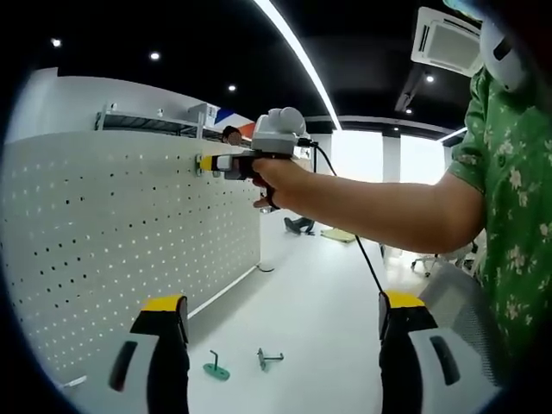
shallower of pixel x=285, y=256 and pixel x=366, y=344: pixel x=366, y=344
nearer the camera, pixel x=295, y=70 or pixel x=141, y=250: pixel x=141, y=250
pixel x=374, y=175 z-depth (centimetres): 496.4
